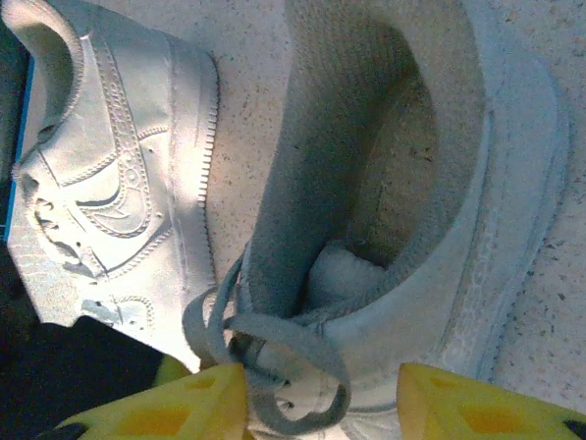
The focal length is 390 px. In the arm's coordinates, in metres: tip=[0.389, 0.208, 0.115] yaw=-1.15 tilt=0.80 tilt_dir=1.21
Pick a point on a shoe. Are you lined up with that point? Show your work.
Shoe: pixel (112, 177)
Spot straight below the gripper: (339, 375)
Offset right in the picture ≈ -0.172 m
Offset up in the picture ≈ 0.083 m
Picture right, in the arm's axes = (cos(yaw), sin(yaw)) = (cos(-1.15), sin(-1.15)) = (0.408, -0.913)
Picture up, in the arm's axes = (-sin(yaw), cos(yaw)) = (0.913, 0.408)
Move = offset right × picture right + offset up × picture up = -0.172 × (0.408, -0.913) + 0.083 × (0.913, 0.408) = (0.006, 0.191) m
New position = tip + move = (0.389, 0.208) + (0.006, 0.191) = (0.395, 0.399) m
Length of the move = √(0.006² + 0.191²) = 0.191 m
Lined up (within 0.02 m)? 0.191 ≥ 0.02, so no
